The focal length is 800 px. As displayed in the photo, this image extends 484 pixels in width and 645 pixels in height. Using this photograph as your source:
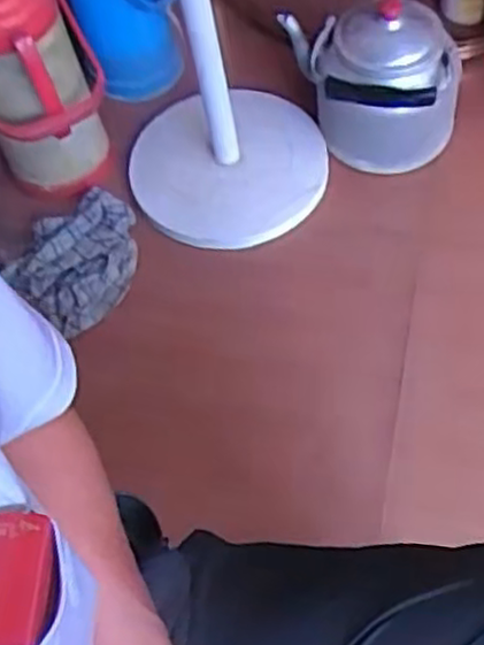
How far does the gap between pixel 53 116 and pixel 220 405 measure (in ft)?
1.370

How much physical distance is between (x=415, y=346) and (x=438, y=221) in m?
0.209

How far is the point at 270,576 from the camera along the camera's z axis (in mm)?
508

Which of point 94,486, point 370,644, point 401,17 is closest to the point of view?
point 370,644

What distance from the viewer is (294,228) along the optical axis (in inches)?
47.17

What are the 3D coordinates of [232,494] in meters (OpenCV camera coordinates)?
(-0.013, 0.229, 1.055)

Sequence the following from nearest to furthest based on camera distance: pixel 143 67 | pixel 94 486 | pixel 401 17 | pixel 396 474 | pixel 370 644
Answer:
pixel 370 644, pixel 94 486, pixel 396 474, pixel 401 17, pixel 143 67

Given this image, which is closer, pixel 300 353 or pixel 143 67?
pixel 300 353

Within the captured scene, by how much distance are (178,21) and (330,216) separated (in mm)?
362

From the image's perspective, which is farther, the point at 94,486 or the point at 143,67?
the point at 143,67

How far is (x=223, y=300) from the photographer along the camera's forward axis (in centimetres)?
113.0

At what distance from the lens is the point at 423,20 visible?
116.7 cm

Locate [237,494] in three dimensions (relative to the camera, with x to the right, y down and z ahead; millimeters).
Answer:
(-7, 229, 1054)

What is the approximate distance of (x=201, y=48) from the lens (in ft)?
3.672

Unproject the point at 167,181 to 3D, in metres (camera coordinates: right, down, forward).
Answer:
(-0.104, -0.199, 1.223)

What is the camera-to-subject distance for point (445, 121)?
1.165 meters

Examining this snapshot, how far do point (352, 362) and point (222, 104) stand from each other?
1.311 ft

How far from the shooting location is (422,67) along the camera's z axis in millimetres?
1111

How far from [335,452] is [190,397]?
20.3cm

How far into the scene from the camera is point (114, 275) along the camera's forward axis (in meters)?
1.164

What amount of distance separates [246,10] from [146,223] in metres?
0.424

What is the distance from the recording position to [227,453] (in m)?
1.056

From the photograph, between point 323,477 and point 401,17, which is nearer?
point 323,477
